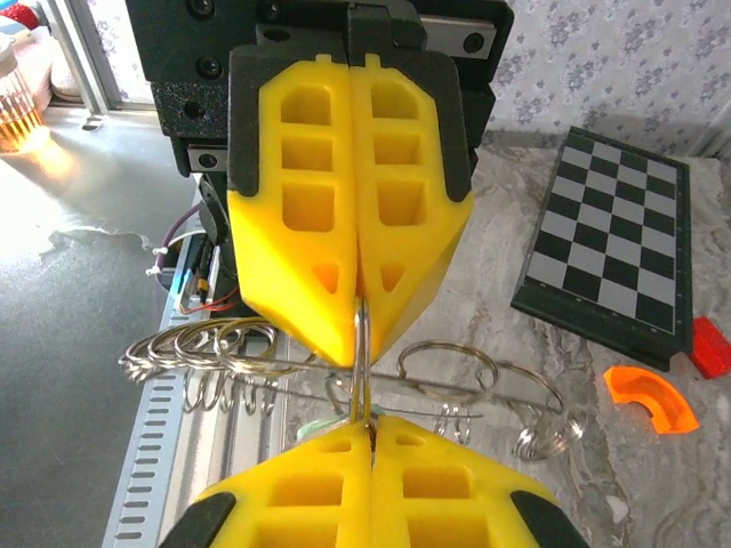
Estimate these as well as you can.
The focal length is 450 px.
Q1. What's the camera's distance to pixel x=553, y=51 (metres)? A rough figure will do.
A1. 0.66 m

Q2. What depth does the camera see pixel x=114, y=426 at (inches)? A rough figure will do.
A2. 15 in

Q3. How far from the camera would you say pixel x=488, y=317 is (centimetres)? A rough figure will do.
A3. 50 cm

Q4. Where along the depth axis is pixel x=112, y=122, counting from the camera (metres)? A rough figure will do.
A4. 0.65 m

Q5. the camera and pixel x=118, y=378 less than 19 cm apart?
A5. No

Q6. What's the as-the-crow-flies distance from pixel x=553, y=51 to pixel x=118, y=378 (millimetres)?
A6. 708 mm

